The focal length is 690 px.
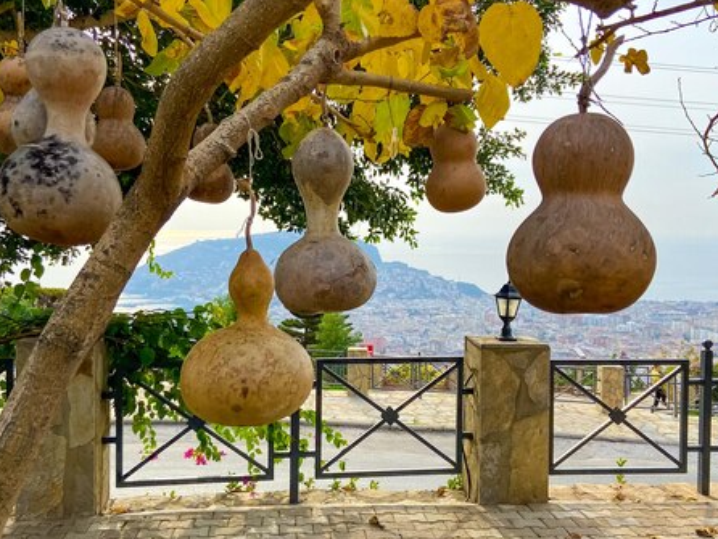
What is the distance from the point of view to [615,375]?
12632mm

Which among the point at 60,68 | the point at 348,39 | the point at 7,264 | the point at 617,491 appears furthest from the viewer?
the point at 7,264

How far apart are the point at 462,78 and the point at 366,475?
4.09 m

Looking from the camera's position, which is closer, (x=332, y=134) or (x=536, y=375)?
(x=332, y=134)

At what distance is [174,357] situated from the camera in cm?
509

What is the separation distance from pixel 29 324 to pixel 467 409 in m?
3.37

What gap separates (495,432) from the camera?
5163mm

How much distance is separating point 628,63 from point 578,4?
1.61 metres

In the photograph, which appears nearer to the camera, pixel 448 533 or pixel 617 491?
pixel 448 533

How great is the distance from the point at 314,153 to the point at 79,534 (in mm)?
3569

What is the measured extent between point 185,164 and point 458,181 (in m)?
1.01

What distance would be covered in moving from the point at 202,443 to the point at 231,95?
3239mm

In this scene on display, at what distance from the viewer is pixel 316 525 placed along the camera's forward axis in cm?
470

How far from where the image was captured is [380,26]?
79.9 inches

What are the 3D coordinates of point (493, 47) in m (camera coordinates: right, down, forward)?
(0.24, -0.40, 1.23)

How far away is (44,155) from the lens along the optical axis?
4.39ft

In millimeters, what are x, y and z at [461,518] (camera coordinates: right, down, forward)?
(719, 1753, 4831)

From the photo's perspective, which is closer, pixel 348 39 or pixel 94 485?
pixel 348 39

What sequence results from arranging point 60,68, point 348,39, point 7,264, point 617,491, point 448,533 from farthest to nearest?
point 7,264
point 617,491
point 448,533
point 348,39
point 60,68

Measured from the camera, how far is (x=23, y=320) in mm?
4990

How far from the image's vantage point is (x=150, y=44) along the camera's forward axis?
228 centimetres

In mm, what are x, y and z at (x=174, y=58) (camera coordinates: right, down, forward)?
(-656, -751, 2468)

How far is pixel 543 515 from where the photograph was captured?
4895 mm
